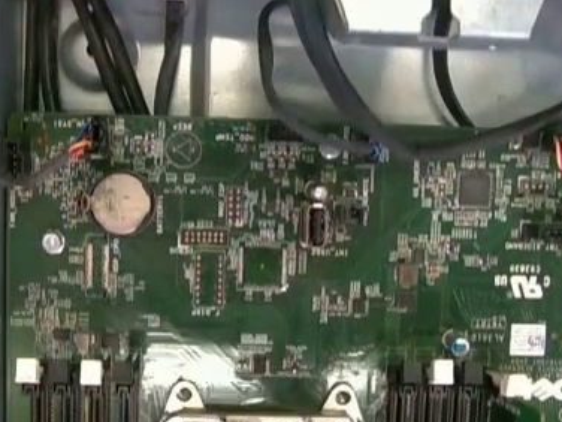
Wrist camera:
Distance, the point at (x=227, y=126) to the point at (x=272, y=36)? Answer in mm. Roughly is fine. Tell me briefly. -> Roughly 40 millimetres.
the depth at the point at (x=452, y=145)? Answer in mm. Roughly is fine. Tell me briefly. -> Roughly 200 millimetres from the viewpoint.
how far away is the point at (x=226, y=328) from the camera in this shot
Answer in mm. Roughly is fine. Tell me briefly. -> I'd say 205 millimetres.
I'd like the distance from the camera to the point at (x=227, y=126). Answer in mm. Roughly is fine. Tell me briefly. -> 203 millimetres, roughly.
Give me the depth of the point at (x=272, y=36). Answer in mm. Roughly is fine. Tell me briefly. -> Looks like 216 millimetres.
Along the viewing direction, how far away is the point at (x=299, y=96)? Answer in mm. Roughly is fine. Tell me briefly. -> Roughly 218 millimetres from the viewpoint.
